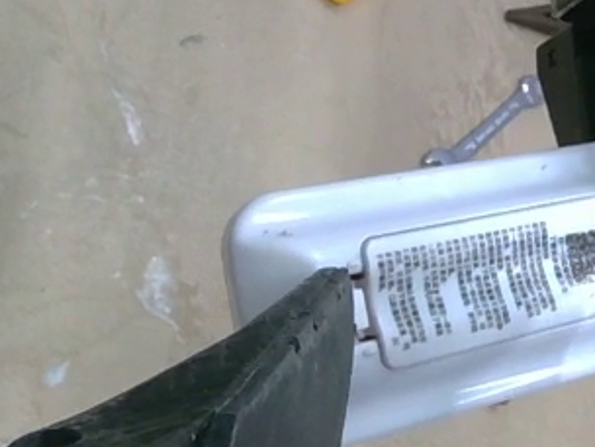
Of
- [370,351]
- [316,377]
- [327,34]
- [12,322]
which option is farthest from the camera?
[327,34]

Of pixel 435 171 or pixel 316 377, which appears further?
pixel 435 171

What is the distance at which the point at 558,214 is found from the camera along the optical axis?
166mm

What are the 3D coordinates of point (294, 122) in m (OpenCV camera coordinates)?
(0.000, -0.048, 0.411)

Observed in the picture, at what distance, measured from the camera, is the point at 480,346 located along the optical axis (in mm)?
159

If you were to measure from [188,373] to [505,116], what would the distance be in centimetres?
43.2

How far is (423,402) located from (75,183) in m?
0.218

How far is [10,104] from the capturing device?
1.107 feet

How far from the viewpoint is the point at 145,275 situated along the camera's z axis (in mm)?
351

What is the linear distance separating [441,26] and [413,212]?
0.354 meters

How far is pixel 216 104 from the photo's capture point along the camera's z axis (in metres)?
0.388

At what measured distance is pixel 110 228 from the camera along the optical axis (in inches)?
13.67

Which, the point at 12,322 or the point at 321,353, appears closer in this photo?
the point at 321,353

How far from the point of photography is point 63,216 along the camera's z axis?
339mm

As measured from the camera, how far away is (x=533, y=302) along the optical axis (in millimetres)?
161

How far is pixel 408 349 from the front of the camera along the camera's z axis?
0.511ft

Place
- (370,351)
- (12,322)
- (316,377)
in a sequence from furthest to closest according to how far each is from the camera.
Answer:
(12,322) → (370,351) → (316,377)

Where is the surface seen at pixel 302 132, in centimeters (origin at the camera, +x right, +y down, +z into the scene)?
(0.3, -4.3, 41.3)

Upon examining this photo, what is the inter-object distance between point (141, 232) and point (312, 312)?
0.243 m

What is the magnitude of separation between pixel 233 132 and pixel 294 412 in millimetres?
297

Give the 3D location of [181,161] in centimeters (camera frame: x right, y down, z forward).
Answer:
(-4.6, -2.6, 37.2)

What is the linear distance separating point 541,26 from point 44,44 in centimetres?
33.1

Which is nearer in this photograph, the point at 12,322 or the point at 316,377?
the point at 316,377
